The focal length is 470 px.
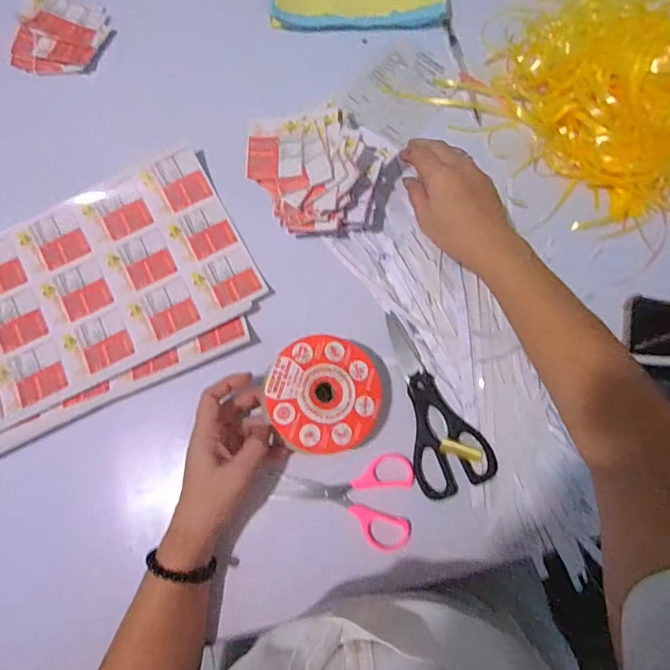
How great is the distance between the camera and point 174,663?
390 millimetres

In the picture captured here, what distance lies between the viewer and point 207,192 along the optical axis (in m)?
0.541

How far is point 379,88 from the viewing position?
0.578 metres

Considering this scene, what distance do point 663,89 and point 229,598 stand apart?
65.3 centimetres

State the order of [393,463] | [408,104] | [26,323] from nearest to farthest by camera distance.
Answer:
[393,463], [26,323], [408,104]

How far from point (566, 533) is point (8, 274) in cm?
63.9

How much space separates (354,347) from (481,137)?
30.8 cm

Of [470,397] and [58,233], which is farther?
[58,233]

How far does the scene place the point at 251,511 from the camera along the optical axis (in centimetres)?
45.4

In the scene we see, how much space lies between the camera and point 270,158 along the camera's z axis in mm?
491

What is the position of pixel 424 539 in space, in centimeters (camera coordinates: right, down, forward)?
(8.5, 19.5, 43.9)

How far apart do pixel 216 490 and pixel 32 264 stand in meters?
0.337

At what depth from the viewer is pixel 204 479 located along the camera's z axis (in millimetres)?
399

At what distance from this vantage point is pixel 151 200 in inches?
21.23

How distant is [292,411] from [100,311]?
251 mm

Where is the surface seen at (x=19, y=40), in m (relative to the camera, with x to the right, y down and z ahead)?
(-0.388, -0.362, 0.586)

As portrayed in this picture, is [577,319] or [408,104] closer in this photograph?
[577,319]

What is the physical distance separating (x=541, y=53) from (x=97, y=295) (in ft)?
1.929

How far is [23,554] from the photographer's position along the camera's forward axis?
0.472 m

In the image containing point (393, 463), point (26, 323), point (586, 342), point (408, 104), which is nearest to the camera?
point (586, 342)

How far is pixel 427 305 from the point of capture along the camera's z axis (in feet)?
1.601

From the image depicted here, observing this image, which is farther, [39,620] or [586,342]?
[39,620]

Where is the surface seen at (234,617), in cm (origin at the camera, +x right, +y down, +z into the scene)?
(-9.3, 26.2, 43.1)
